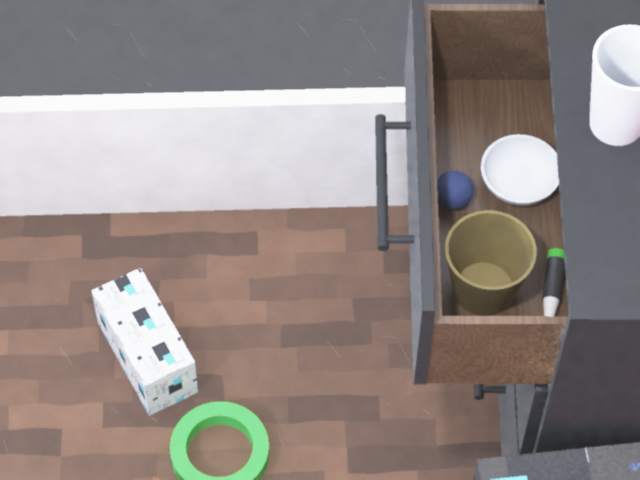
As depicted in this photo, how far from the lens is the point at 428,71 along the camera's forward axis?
1.872 meters

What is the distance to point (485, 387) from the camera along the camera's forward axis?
2.110 metres

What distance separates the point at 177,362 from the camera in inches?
84.03

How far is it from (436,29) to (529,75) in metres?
0.130

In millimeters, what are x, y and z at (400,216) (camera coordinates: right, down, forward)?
(98, -29, 2327)

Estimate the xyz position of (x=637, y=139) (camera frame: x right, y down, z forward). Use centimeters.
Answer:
(29.7, -9.4, 178.5)

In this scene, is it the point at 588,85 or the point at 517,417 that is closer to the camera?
the point at 588,85

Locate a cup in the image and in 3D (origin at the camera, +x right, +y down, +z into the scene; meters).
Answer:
[488,260], at (0.167, 0.020, 1.894)

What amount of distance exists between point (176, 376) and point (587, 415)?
0.508 meters

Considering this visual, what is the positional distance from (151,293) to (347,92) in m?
0.320

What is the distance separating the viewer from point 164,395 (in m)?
2.166

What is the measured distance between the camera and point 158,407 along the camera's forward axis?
218.3cm

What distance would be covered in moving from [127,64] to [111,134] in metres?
1.015

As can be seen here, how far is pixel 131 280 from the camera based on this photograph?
2187 mm

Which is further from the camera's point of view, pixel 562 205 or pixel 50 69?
pixel 50 69

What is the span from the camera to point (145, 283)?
7.169 feet

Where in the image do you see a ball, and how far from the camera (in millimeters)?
(454, 190), 1901 millimeters

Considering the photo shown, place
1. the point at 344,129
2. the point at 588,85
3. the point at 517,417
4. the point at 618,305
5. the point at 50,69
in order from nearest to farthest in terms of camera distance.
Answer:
the point at 618,305 < the point at 588,85 < the point at 517,417 < the point at 344,129 < the point at 50,69

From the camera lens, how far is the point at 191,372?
7.065ft
